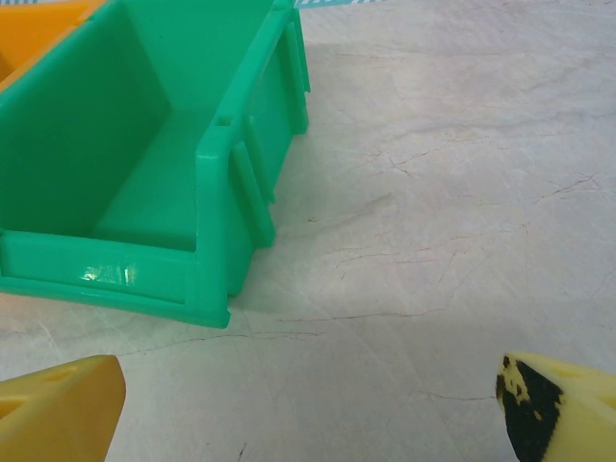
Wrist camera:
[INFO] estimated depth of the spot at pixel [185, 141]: 26 cm
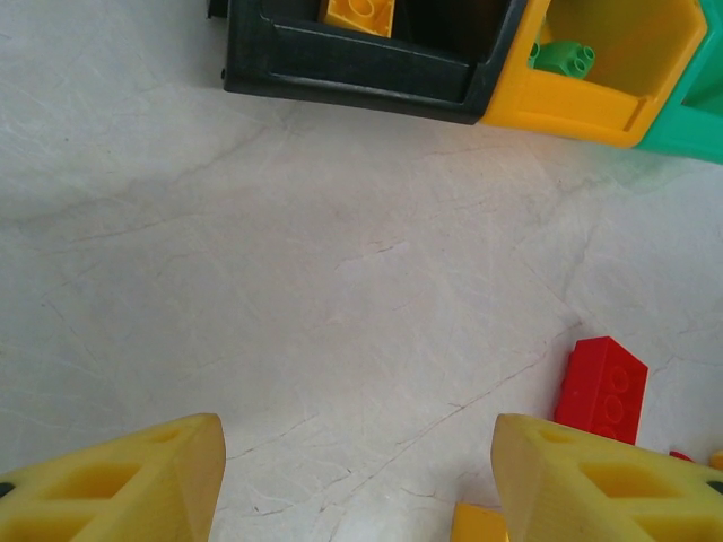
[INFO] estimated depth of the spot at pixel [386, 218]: 21 cm
